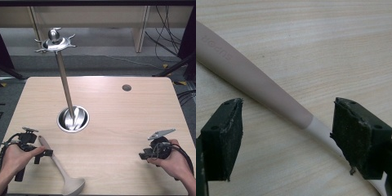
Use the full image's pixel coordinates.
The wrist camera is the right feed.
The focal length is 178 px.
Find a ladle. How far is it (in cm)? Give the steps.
Position in the image: (236, 68)
Edges: (245, 92), (261, 71)
Span in the image = √((261 − 245)² + (92 − 71)²) = 26 px
True span ≈ 2.0 cm
Depth = focal length × true span / span in the image = 178 × 2.0 / 26 = 13.7 cm
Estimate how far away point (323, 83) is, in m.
0.162
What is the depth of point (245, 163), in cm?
13.7
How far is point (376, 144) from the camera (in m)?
0.069
